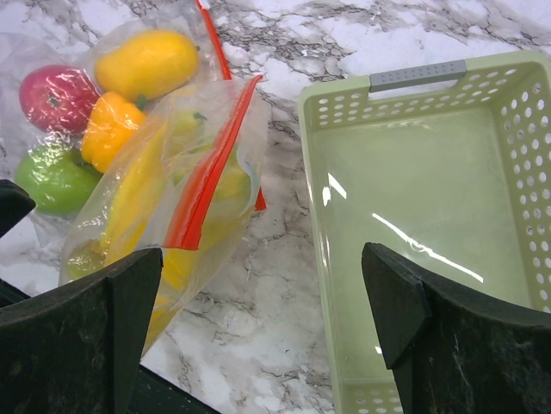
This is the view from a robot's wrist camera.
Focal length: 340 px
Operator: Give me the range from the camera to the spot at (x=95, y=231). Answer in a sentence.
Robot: That's 25.7 cm.
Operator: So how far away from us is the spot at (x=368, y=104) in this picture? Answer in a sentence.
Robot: The camera is 32.3 cm from the spot at (x=368, y=104).
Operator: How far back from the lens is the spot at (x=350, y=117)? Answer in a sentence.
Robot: That's 34.6 cm.
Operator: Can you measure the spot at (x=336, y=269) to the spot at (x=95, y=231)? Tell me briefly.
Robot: Roughly 22.7 cm.
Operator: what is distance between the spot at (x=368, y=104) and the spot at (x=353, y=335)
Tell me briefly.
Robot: 22.9 cm or so.
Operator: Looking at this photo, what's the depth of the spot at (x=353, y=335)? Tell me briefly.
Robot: Around 34.4 cm.
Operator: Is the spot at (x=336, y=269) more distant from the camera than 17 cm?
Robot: Yes.
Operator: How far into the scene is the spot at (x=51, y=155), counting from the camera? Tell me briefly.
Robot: Close to 34.3 cm.
